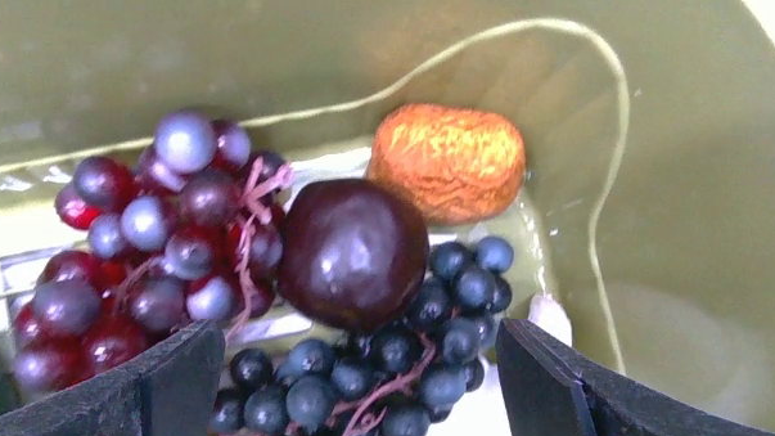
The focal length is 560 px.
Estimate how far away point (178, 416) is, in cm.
11.5
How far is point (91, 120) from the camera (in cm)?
18.8
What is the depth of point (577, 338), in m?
0.253
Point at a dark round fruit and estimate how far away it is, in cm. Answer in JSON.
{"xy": [351, 254], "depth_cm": 20.1}
